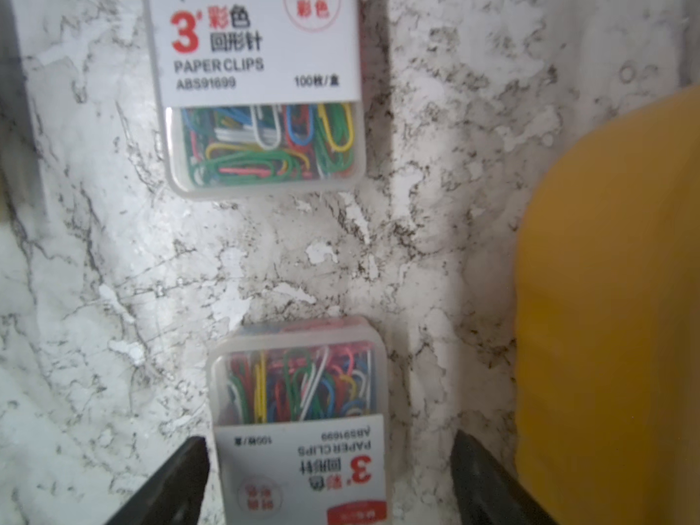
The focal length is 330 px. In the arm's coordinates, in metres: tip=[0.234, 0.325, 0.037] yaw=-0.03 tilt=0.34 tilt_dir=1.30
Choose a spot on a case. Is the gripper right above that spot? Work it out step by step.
Case: pixel (296, 382)
Where the gripper would land: (333, 458)
Offset right in the image ≈ -0.011 m
Offset up in the image ≈ 0.022 m
Image right, in the arm's axes = (cos(yaw), sin(yaw)) = (cos(-0.03), sin(-0.03)) = (1.000, -0.030)
Image up, in the arm's axes = (-sin(yaw), cos(yaw)) = (0.030, 1.000)
Move = offset right * image right + offset up * image up = -0.011 * (1.000, -0.030) + 0.022 * (0.030, 1.000) = (-0.010, 0.022) m
Target = tip + move = (0.234, 0.325) + (-0.010, 0.022) = (0.224, 0.347) m
Length of the move = sqrt((-0.010)^2 + 0.022^2) = 0.024 m
Lined up (within 0.02 m)? 0.024 >= 0.02, so no
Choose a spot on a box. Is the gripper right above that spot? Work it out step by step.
Box: pixel (612, 291)
Where the gripper would land: (333, 458)
Offset right in the image ≈ 0.054 m
Offset up in the image ≈ 0.051 m
Image right, in the arm's axes = (cos(yaw), sin(yaw)) = (cos(-0.03), sin(-0.03)) = (1.000, -0.030)
Image up, in the arm's axes = (-sin(yaw), cos(yaw)) = (0.030, 1.000)
Move = offset right * image right + offset up * image up = 0.054 * (1.000, -0.030) + 0.051 * (0.030, 1.000) = (0.056, 0.049) m
Target = tip + move = (0.234, 0.325) + (0.056, 0.049) = (0.290, 0.374) m
Length of the move = sqrt(0.056^2 + 0.049^2) = 0.074 m
Lined up (within 0.02 m)? 0.074 >= 0.02, so no
